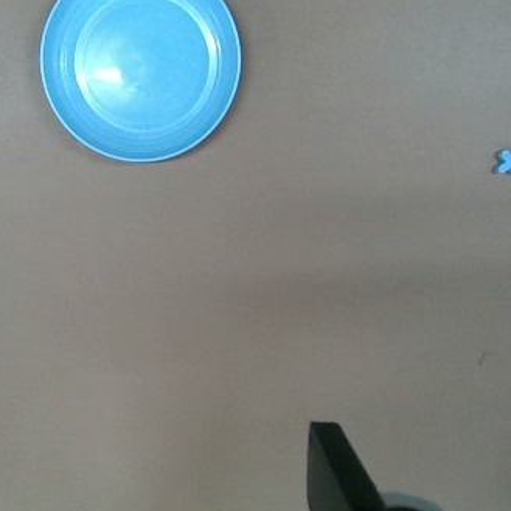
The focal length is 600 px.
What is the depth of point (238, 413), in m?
0.676
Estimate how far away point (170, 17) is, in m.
0.608
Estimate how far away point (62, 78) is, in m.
0.611
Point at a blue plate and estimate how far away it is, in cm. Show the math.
Location: (140, 59)
Endpoints: (41, 58), (239, 58)
Span in the image = 239 - 41 = 198 px
True span ≈ 19.8 cm
Distance = focal length × true span / span in the image = 600 × 19.8 / 198 = 60.0 cm
